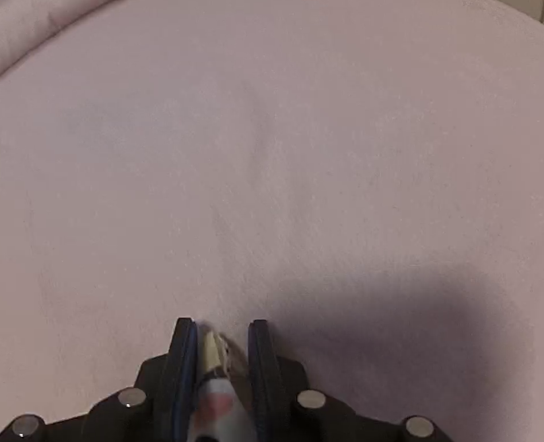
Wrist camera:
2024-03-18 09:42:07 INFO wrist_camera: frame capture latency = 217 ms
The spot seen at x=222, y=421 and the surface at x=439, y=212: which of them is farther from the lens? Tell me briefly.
The surface at x=439, y=212, by depth.
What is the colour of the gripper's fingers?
The gripper's fingers are black.
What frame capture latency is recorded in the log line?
The recorded frame capture latency is 217 ms.
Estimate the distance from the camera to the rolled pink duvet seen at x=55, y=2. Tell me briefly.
Depth: 13.1 inches.
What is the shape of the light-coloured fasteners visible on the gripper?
The fasteners on the gripper are round.
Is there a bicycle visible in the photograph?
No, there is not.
